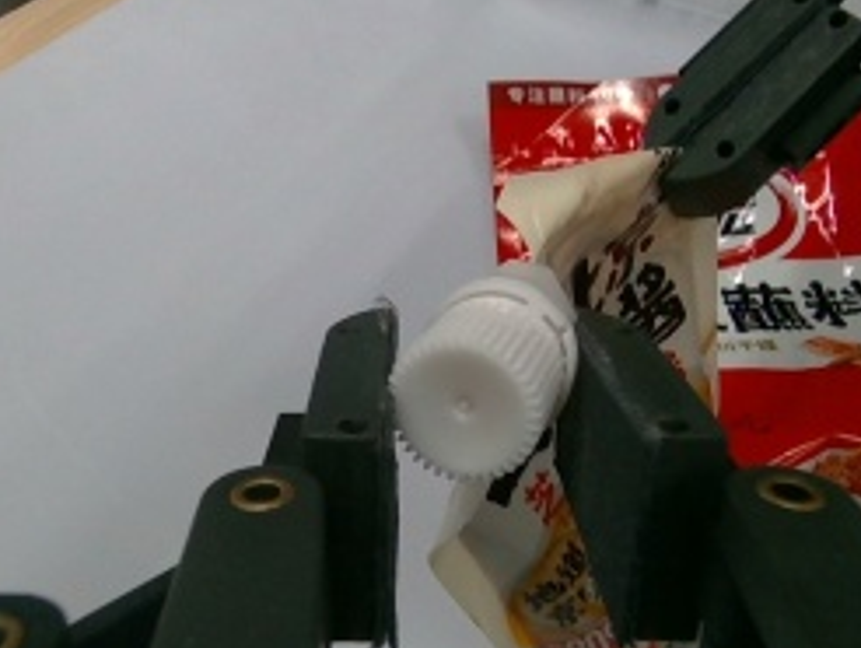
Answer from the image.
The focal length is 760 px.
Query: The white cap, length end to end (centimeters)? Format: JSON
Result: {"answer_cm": 2.7}
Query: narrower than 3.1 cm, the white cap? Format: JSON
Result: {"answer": true}
